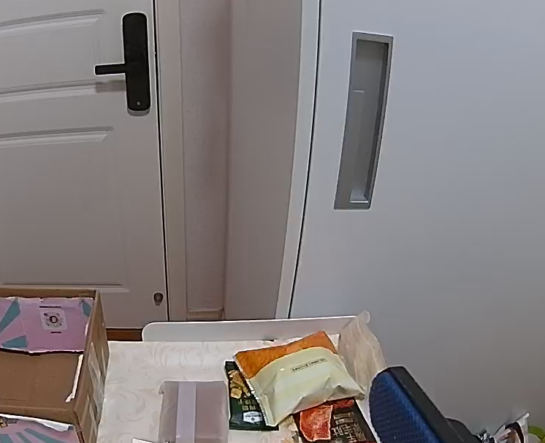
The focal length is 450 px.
How much further away from here is the white door at (31, 36) than the point at (271, 54)?
A. 102 centimetres
B. 46 centimetres
C. 69 centimetres
D. 152 centimetres
Answer: B
Say which is nearer to the lens: the dark green packet at (242, 402) or the point at (417, 413).
A. the point at (417, 413)
B. the dark green packet at (242, 402)
Answer: A
What distance is the point at (87, 427) from the camera at?
A. 36 centimetres
B. 71 centimetres
C. 141 centimetres
Answer: A
what depth is the point at (111, 338) at
A. 264 centimetres
B. 153 centimetres
Answer: B
At what distance from the camera does the point at (115, 134) appear?
A. 61 centimetres
B. 480 centimetres
C. 242 centimetres
D. 122 centimetres
Answer: D
I need to know which of the point at (68, 412) and the point at (420, 300) is farther from the camera.
A. the point at (420, 300)
B. the point at (68, 412)
Answer: A
